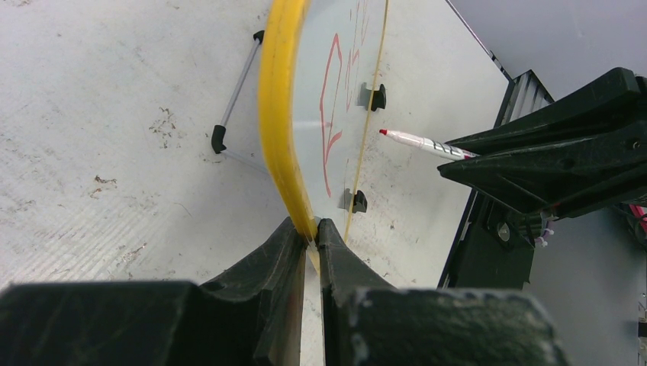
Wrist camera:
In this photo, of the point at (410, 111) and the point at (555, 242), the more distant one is the point at (555, 242).
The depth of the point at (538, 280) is 52.5cm.
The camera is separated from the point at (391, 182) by 40.9cm.
